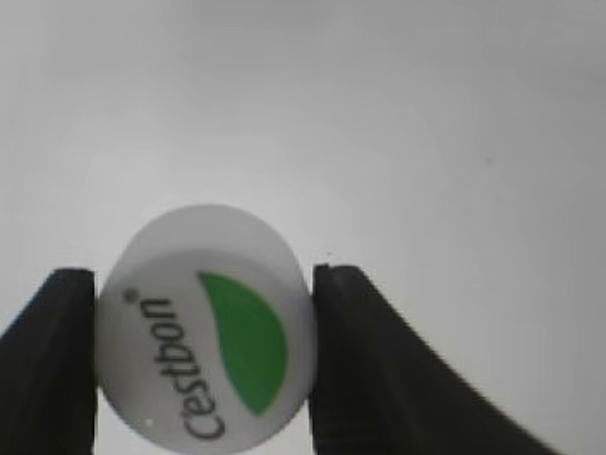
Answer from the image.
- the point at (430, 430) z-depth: 81 mm
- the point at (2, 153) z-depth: 217 mm
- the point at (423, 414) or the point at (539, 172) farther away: the point at (539, 172)
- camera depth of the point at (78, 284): 108 mm
